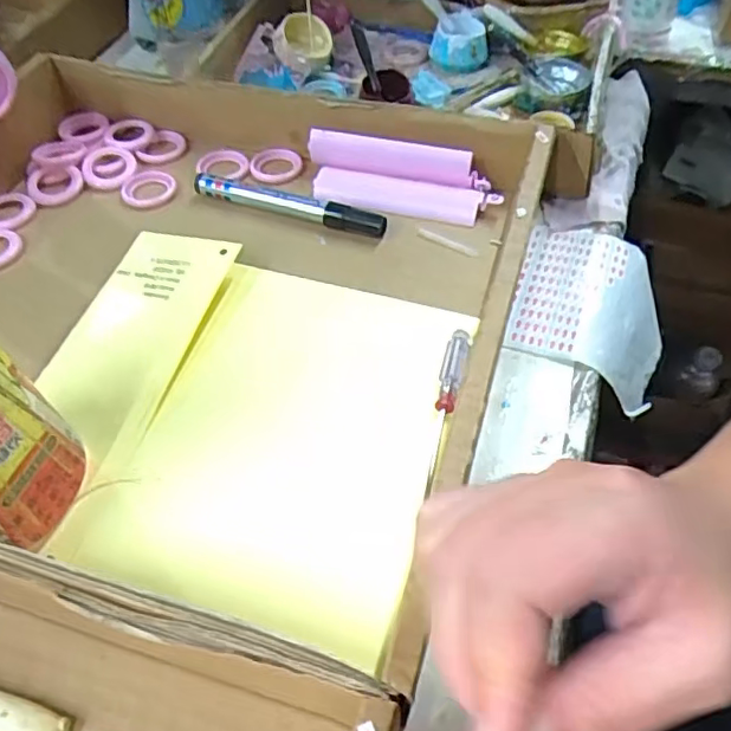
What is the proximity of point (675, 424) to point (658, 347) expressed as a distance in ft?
1.828

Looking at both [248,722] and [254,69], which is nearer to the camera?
[248,722]

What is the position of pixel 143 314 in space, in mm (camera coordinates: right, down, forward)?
(-126, -29, 378)

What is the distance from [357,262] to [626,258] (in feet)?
0.555

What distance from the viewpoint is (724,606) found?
0.538 ft

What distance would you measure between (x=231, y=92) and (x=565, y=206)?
24.4cm

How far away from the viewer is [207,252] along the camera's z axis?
39.5 centimetres

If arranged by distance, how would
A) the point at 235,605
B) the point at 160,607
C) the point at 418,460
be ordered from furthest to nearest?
the point at 418,460
the point at 235,605
the point at 160,607

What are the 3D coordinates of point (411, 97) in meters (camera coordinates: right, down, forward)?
(0.034, -0.199, 0.493)

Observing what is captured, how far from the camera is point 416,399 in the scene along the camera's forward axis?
0.349 metres

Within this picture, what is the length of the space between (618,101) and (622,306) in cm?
22.1

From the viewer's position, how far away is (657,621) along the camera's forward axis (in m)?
0.164

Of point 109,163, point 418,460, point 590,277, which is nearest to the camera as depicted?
point 418,460

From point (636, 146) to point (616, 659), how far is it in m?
0.435

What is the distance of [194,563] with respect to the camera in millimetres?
297

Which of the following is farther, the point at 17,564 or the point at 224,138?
the point at 224,138

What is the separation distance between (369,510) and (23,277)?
0.269 m

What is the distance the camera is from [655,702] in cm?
15.7

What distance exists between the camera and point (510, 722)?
14.7cm

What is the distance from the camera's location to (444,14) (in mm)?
543

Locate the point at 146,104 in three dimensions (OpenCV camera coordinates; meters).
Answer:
(-0.162, -0.192, 0.489)

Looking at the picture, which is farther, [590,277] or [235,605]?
[590,277]

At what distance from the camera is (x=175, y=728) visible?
0.258 m
